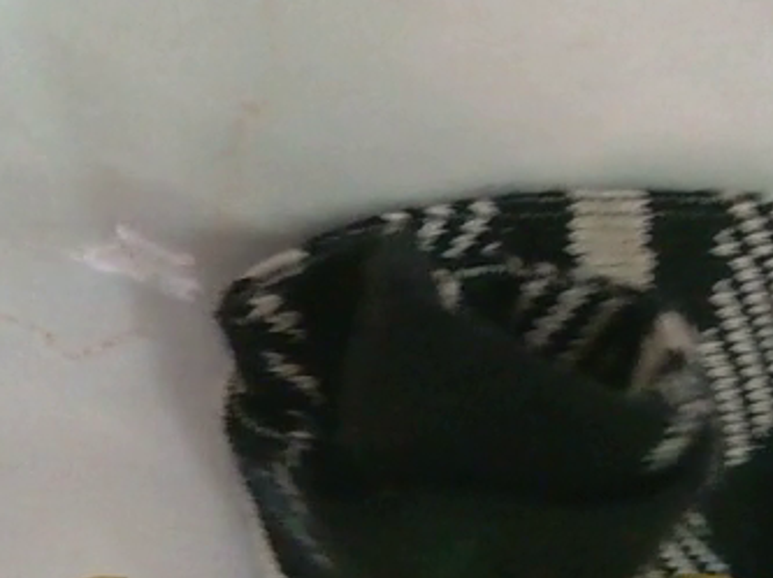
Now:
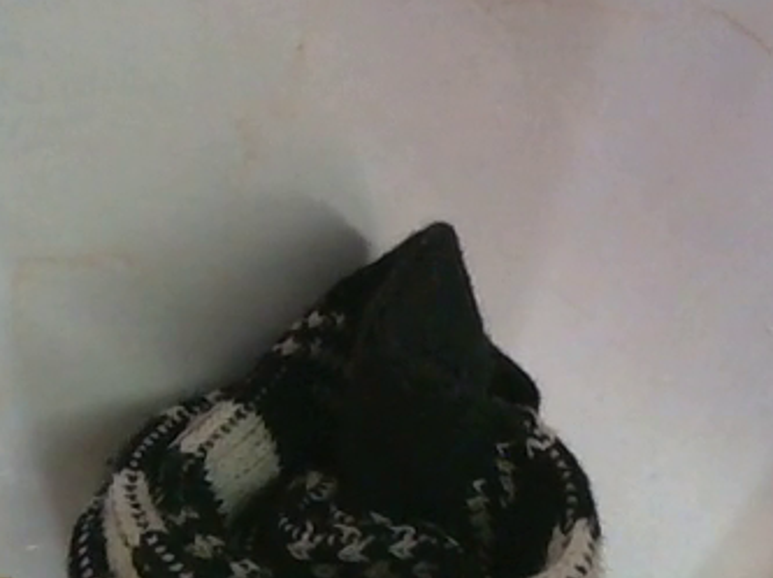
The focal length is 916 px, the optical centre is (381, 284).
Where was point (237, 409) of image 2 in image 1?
moved
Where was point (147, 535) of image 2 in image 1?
moved
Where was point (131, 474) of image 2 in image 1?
moved
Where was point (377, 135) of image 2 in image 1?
out of view
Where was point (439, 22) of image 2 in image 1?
out of view
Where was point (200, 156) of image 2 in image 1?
out of view
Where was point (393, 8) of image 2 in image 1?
out of view
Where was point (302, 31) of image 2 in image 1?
out of view
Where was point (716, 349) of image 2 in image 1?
out of view
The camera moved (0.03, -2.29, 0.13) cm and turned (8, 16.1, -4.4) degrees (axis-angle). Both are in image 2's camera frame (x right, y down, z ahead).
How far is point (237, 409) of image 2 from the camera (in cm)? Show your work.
In image 1: it moved, so can't triangulate
Depth by eye ≈ 9.9 cm
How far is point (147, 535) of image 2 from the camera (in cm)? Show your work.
In image 1: it moved, so can't triangulate
Depth by eye ≈ 8.6 cm
